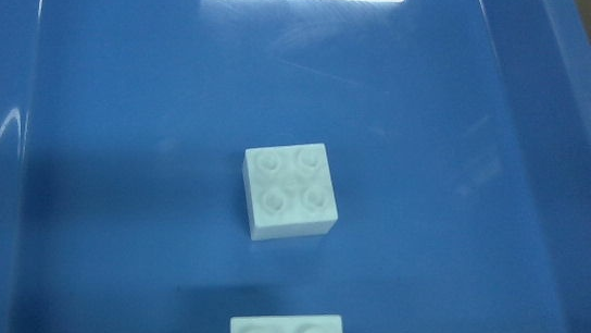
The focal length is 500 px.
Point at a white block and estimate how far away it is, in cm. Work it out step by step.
Pixel: (290, 197)
Opposite edges: (286, 146), (294, 235)
Span in pixels = sqrt((294 - 286)**2 + (235 - 146)**2) = 89 px
Actual span ~ 3.5 cm
Distance from the camera = focal length * actual span / span in pixels = 500 * 3.5 / 89 = 19.7 cm
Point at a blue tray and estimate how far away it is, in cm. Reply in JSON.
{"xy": [85, 261], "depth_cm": 19.6}
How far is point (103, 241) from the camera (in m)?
0.199
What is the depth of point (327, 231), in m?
0.202
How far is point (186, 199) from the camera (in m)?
0.208
